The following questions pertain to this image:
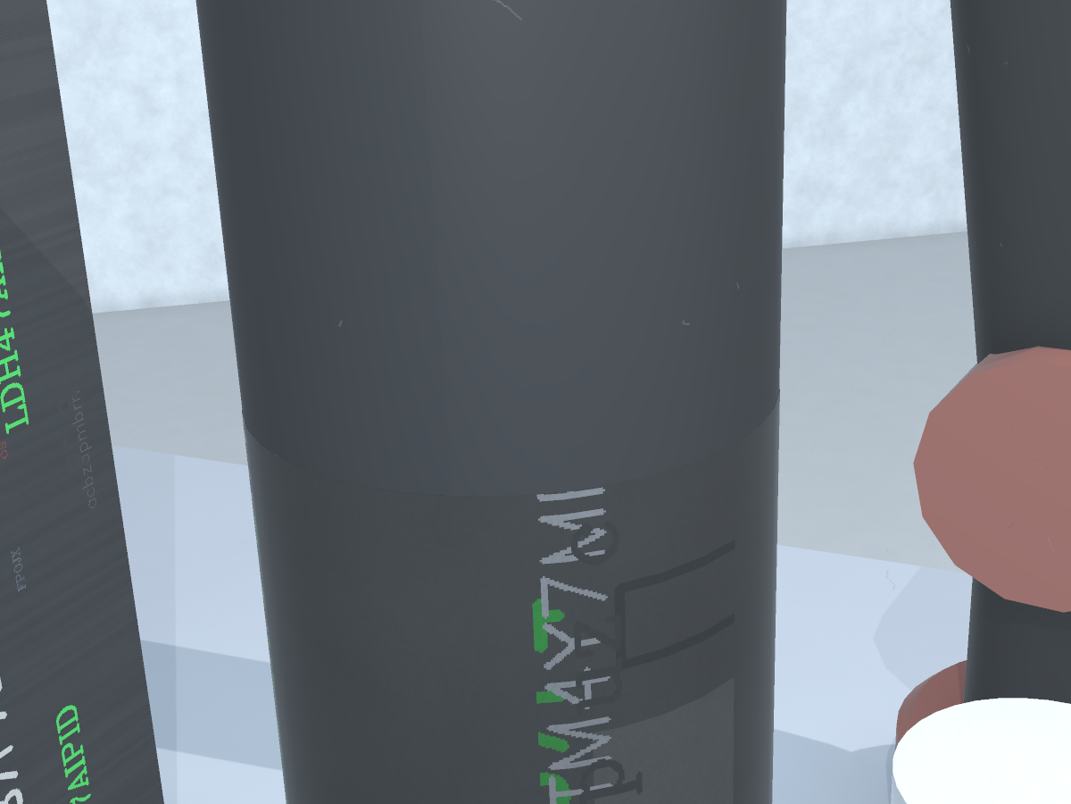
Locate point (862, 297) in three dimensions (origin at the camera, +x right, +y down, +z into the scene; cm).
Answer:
(68.5, -22.0, 339.0)

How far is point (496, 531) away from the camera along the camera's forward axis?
0.753 ft

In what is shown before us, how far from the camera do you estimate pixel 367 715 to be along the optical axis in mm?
248

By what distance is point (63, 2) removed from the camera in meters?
3.250

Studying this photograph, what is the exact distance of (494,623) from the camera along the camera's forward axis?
235 millimetres

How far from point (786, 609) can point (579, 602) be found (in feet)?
0.935

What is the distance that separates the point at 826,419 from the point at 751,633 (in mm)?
2566

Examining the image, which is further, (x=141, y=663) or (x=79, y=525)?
(x=141, y=663)

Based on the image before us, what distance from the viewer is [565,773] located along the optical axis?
245mm

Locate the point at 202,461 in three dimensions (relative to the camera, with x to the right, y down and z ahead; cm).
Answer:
(-13.1, 2.3, 63.5)

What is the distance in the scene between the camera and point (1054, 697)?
0.357 metres

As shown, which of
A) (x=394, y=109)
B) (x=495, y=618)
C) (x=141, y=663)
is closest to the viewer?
(x=394, y=109)

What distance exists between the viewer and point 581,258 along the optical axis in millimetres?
216

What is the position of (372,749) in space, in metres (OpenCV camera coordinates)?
(-0.025, 0.054, 0.250)

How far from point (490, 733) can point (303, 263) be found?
0.075 m

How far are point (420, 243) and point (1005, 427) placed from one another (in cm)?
16.4

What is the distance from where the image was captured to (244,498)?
1.971 ft

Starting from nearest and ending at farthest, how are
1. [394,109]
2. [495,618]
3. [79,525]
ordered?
[394,109] → [495,618] → [79,525]

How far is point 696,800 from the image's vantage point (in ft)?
0.845

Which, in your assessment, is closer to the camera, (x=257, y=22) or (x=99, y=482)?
(x=257, y=22)

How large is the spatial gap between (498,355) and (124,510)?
1.332 feet

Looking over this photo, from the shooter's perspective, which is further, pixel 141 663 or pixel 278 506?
pixel 141 663

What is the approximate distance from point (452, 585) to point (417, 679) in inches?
0.69
